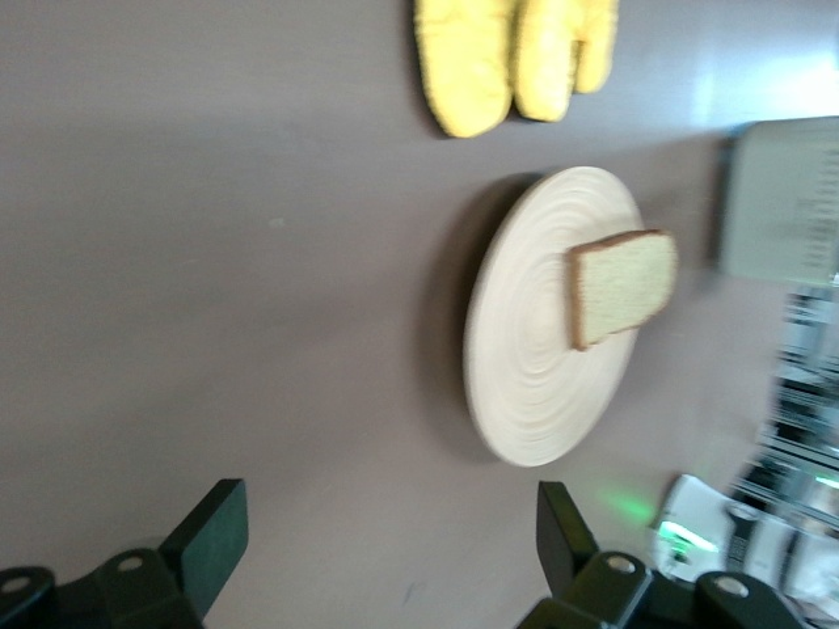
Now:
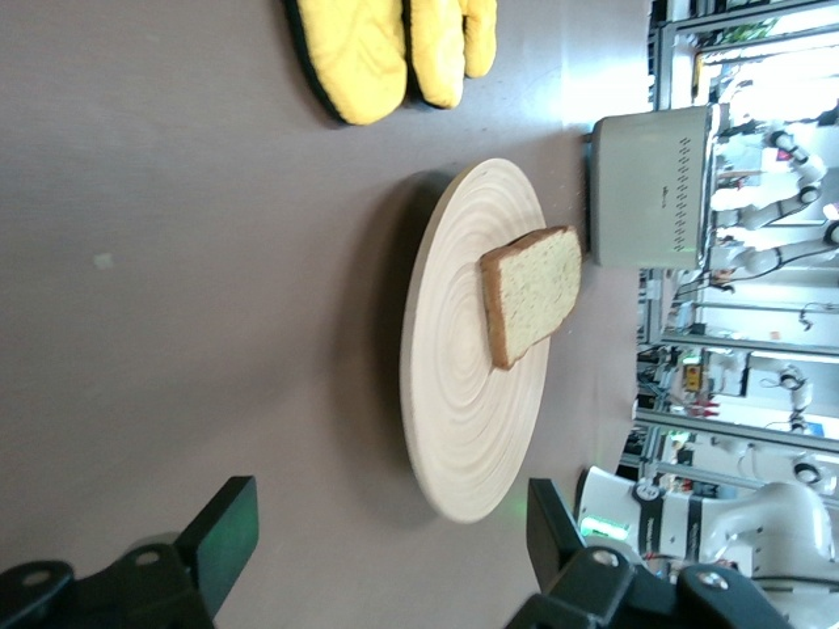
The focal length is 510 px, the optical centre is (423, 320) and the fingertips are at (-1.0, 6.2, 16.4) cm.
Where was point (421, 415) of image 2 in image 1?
[484, 369]
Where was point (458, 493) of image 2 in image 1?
[514, 441]
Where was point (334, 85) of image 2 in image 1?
[440, 109]
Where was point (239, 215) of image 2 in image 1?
[363, 201]
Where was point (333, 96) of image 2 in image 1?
[438, 117]
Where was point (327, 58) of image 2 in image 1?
[436, 90]
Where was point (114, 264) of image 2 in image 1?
[281, 225]
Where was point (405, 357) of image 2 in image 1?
[471, 317]
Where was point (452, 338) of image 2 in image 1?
[529, 314]
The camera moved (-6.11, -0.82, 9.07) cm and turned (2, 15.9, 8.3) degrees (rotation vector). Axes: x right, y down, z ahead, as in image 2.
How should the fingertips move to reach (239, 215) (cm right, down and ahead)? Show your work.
Match in image 1: (363, 201)
Lens distortion: small
Without the rotation = (363, 201) rotated by (-2, -15.9, -8.3) degrees = (195, 232)
Shift in x = 195 - 239 = -44 px
Pixels from centre = 195 - 423 = -228 px
Depth = (focal length · move right - pixels from centre · move ahead) / shift = (510 · (-6.11) - (-228) · 9.07) / (-44) = (-3116.1 - (-2067.96)) / (-44) = -1048.14 / (-44) = 23.8 cm
Right of the camera = (x - centre x) · depth / focal length = (239 - 423) · 23.8 / 510 = -8.6 cm
Down from the camera = (y - centre y) · depth / focal length = (215 - 320) · 23.8 / 510 = -4.9 cm
Offset = (right, down, depth) - fingertips = (-8.6, -4.9, 23.8) - (-1.0, 6.2, 16.4) = (-7.6, -11.1, 7.4) cm
Would closing now pinch that exact spot? no
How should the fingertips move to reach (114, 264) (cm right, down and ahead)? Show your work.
Match in image 1: (281, 225)
Lens distortion: small, but there's too little parallax to triangulate reliably
Estimated depth ≈ 19.8 cm
Right of the camera = (x - centre x) · depth / focal length = (114 - 423) · 19.8 / 510 = -12.0 cm
Down from the camera = (y - centre y) · depth / focal length = (264 - 320) · 19.8 / 510 = -2.2 cm
Offset = (right, down, depth) - fingertips = (-12.0, -2.2, 19.8) - (-1.0, 6.2, 16.4) = (-11.0, -8.4, 3.4) cm
Would closing now pinch that exact spot? no
